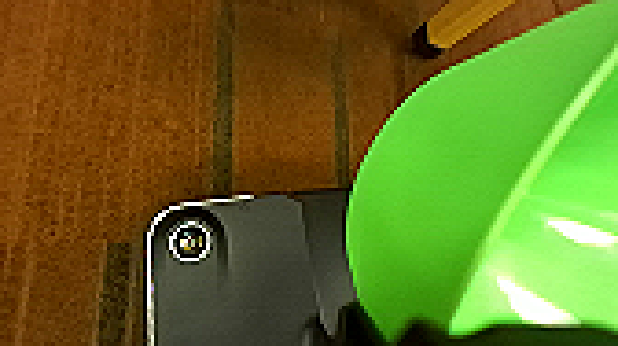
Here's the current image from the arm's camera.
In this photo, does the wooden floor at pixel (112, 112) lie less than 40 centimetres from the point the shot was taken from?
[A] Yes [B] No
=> [B] No
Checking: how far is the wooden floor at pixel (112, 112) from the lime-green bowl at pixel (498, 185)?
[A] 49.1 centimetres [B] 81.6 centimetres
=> [B] 81.6 centimetres
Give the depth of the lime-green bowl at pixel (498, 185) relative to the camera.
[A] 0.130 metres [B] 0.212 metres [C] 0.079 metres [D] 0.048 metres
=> [C] 0.079 metres
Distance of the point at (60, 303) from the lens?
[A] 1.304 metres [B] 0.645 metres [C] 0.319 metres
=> [B] 0.645 metres
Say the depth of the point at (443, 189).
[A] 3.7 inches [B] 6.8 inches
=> [A] 3.7 inches
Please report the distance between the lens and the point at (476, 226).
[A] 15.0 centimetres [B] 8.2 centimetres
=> [B] 8.2 centimetres
